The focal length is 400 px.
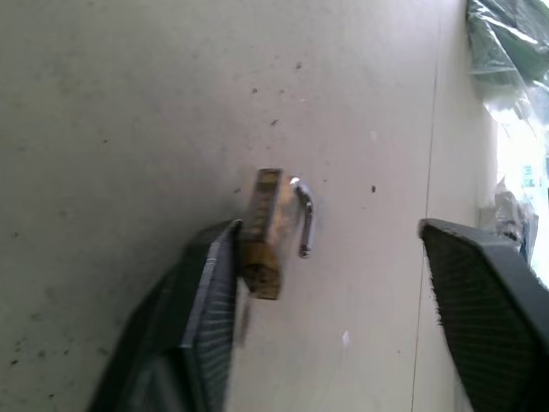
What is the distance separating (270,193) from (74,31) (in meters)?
0.055

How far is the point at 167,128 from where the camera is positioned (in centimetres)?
9.6

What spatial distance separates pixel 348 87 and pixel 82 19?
121 millimetres

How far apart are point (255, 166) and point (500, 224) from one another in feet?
1.172

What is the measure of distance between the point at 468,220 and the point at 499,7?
0.222m

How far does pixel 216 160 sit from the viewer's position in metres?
0.109

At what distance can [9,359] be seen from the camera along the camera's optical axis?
0.216 feet

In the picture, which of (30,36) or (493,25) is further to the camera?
(493,25)

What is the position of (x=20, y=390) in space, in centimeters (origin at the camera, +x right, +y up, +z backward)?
(-4.4, -3.2, -6.7)

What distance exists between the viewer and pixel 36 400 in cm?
6.9

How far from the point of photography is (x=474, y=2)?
0.405 m

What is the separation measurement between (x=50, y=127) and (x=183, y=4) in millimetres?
51

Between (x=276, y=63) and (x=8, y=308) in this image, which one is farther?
(x=276, y=63)

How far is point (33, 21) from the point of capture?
0.236 ft

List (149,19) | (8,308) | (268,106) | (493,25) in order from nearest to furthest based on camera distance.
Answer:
(8,308) → (149,19) → (268,106) → (493,25)

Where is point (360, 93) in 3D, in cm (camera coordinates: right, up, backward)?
(4.0, 5.3, -18.8)

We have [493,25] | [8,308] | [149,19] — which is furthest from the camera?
[493,25]

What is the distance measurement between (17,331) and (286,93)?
0.340ft

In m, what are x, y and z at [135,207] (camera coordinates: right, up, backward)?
(-0.031, 0.000, -0.087)

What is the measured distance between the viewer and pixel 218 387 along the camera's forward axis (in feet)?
0.233

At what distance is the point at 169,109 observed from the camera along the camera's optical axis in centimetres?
9.7

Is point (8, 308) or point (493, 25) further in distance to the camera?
point (493, 25)

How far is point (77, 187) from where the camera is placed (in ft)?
0.252
